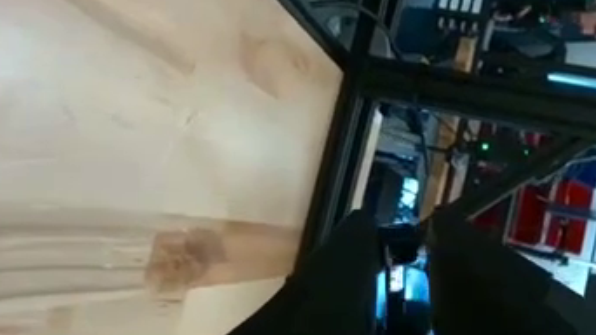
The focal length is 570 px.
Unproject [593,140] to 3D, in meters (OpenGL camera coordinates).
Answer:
(0.251, 0.023, -0.455)

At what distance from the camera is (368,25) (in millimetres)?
522

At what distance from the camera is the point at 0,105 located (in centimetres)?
20.9

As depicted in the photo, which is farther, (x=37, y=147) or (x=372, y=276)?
(x=37, y=147)

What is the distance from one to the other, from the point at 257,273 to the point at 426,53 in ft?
5.702

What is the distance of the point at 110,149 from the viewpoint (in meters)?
0.266

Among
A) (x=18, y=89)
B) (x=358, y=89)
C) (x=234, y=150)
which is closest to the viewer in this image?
(x=18, y=89)

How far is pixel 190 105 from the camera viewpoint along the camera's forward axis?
315 millimetres

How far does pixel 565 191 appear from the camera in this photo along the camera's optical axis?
332.0 centimetres

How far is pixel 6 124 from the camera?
213 mm

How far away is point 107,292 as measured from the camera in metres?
0.289

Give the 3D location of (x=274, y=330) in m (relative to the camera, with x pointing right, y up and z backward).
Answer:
(-0.002, -0.018, -0.063)

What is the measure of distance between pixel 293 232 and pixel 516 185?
19.9 cm

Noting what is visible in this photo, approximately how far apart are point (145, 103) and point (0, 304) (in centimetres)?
10.4

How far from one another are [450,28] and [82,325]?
191.1cm

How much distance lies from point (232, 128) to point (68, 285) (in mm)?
139

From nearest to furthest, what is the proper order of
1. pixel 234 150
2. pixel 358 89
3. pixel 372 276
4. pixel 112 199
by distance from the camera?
pixel 372 276 < pixel 112 199 < pixel 234 150 < pixel 358 89

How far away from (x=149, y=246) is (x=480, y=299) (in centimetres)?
26.2

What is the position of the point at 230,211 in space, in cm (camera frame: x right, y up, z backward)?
(-4.3, -2.9, -38.6)

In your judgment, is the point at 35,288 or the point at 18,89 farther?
the point at 35,288

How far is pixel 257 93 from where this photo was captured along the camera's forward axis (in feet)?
1.246

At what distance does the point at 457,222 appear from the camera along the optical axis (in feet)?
0.310

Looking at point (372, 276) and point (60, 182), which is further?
point (60, 182)
